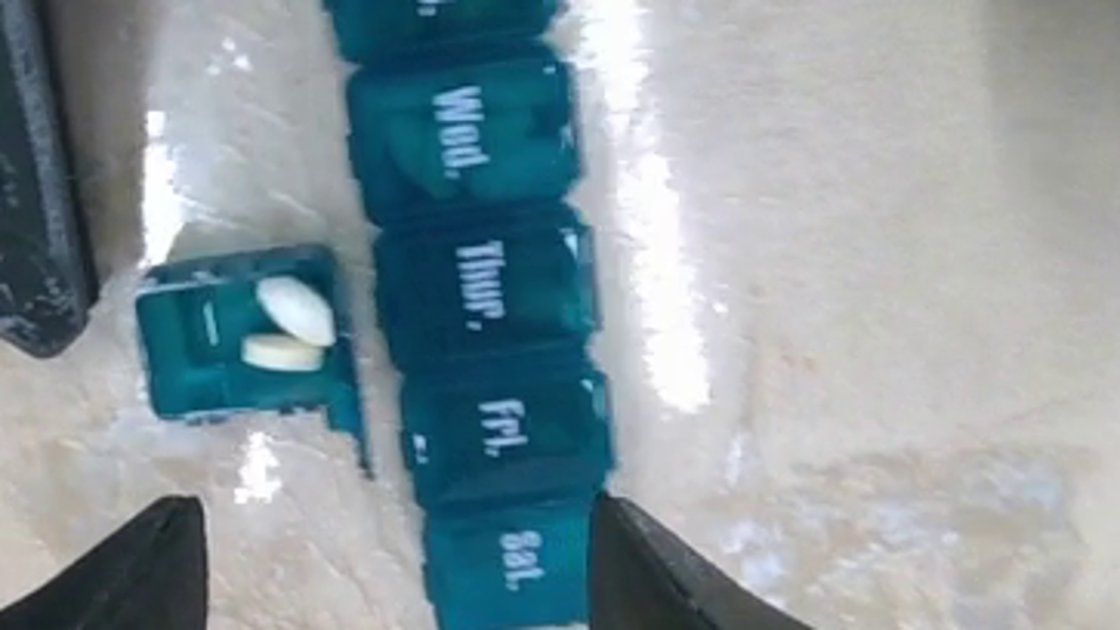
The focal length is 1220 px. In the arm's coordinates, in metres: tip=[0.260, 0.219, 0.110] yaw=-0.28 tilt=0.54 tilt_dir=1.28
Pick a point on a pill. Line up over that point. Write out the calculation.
Pill: pixel (297, 310)
Spot straight below the gripper: (396, 334)
Offset right in the picture ≈ -0.020 m
Offset up in the picture ≈ 0.003 m
Picture right, in the arm's axes = (cos(yaw), sin(yaw)) = (cos(-0.28), sin(-0.28)) = (0.961, -0.276)
Picture up, in the arm's axes = (-sin(yaw), cos(yaw)) = (0.276, 0.961)
Move = offset right × picture right + offset up × picture up = -0.020 × (0.961, -0.276) + 0.003 × (0.276, 0.961) = (-0.018, 0.008) m
Goal = tip + move = (0.260, 0.219) + (-0.018, 0.008) = (0.242, 0.227) m
Length of the move = √((-0.018)² + 0.008²) = 0.01970 m
Lined up before moving (within 0.02 m)? 0.01970 < 0.02, so yes
